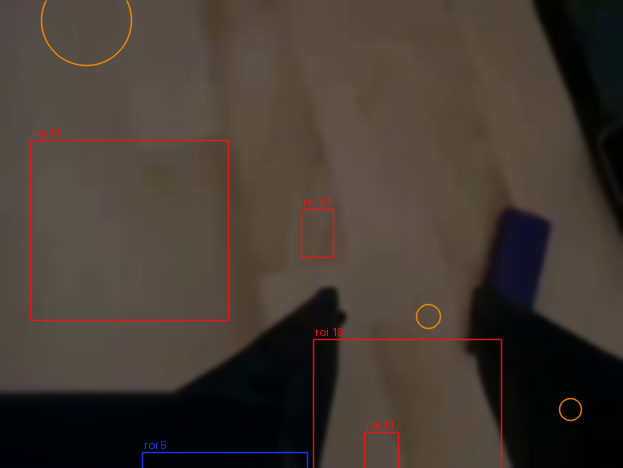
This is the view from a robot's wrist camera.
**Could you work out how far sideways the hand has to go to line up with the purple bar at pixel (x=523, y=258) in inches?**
right: 2.6 inches

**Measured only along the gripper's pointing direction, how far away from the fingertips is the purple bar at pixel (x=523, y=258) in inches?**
3.9 inches

